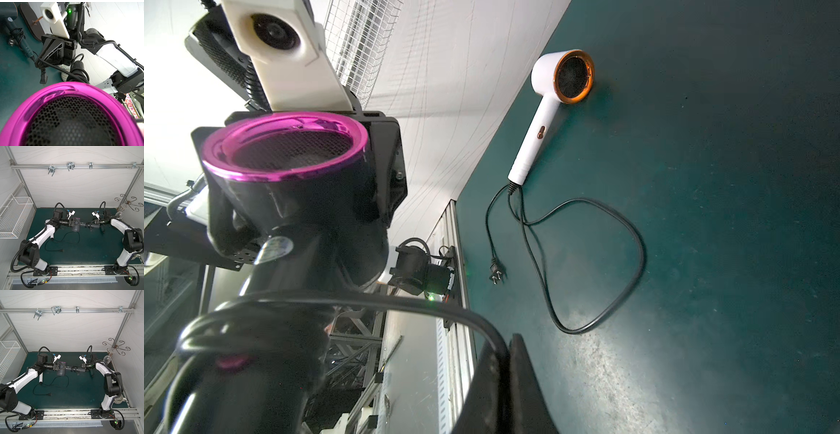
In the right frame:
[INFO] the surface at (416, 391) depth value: 566 millimeters
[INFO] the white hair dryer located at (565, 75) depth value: 426 millimeters
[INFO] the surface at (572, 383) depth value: 274 millimeters
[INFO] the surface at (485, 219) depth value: 595 millimeters
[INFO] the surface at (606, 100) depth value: 390 millimeters
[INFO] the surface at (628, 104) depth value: 352 millimeters
